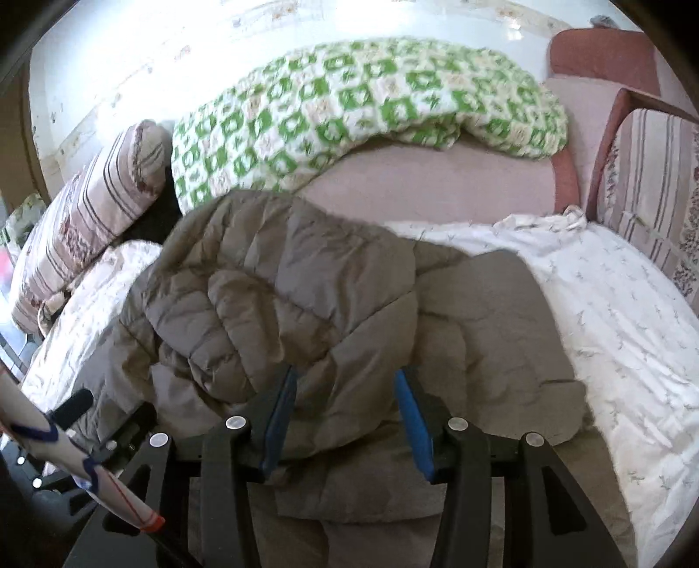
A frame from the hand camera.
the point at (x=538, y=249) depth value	32cm
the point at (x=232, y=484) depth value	5cm
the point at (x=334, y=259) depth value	18cm
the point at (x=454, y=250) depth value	26cm
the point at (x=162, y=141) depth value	49cm
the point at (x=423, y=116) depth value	26cm
